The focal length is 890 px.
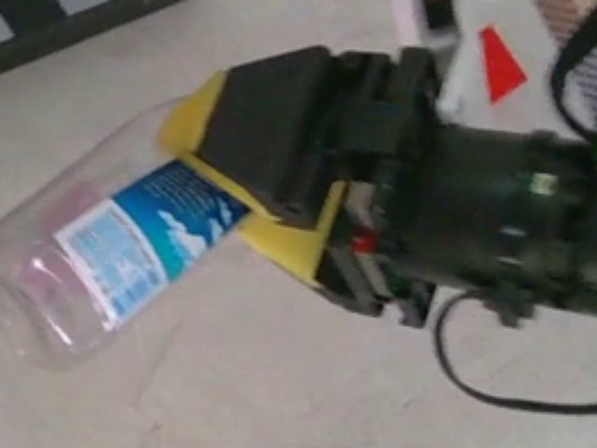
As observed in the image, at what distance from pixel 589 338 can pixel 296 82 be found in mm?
448

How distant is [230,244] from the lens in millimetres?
555

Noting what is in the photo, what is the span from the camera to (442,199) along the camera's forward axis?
303mm

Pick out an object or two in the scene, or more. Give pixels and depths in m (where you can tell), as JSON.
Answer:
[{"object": "blue-capped bottle", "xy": [102, 244], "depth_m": 0.305}, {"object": "clear bottle", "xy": [34, 280]}]

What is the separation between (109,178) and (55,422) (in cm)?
18.6

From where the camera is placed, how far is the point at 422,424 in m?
0.578

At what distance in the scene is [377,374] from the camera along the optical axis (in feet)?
1.887

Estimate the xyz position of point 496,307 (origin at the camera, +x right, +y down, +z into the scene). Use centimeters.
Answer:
(6.5, 2.8, 31.1)

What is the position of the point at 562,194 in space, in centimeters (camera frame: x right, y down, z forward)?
(7.9, -0.8, 29.1)

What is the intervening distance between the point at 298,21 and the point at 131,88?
159 mm

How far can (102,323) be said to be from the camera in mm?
301

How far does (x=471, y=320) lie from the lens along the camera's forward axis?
2.090 ft

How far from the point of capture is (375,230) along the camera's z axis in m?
0.300

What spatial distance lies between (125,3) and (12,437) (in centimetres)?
27.5

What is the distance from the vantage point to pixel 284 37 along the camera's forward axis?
653 millimetres

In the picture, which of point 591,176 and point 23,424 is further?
point 23,424

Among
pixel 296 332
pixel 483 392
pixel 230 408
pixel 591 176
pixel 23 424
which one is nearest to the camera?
pixel 591 176
